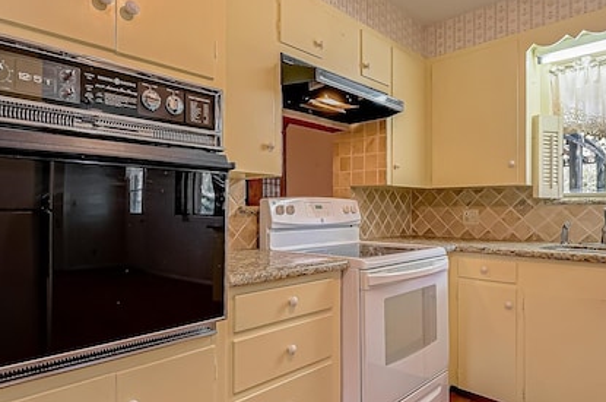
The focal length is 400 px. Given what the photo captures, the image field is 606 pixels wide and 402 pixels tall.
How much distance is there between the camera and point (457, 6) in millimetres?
2867

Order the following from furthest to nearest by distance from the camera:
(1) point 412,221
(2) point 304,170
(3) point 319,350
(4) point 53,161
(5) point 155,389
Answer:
(1) point 412,221 > (2) point 304,170 > (3) point 319,350 > (5) point 155,389 > (4) point 53,161

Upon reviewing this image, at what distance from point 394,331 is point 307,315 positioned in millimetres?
492

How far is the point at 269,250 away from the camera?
6.72 feet

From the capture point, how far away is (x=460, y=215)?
3.04 meters

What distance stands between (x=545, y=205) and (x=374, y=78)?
1.42 m

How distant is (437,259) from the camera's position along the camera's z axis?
2.13 metres

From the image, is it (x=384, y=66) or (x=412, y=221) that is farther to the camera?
(x=412, y=221)

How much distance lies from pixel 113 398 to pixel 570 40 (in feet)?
9.63

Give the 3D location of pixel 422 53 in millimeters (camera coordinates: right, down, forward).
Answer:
(950, -1168, 3198)

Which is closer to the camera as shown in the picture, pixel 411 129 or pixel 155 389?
pixel 155 389

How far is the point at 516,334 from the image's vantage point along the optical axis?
87.0 inches

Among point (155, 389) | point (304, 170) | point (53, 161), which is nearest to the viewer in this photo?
point (53, 161)

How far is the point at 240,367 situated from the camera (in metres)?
1.37

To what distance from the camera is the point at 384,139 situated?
8.36 feet

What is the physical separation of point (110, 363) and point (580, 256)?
2.09 metres

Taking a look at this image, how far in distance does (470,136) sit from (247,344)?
2091mm

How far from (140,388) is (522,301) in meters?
1.95

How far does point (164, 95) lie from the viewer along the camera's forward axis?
1177 mm

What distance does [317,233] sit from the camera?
7.54 feet

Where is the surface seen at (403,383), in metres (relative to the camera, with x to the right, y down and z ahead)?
(0.47, 0.84, 1.87)

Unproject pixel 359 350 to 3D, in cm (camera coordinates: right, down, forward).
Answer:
(23, 61, 167)
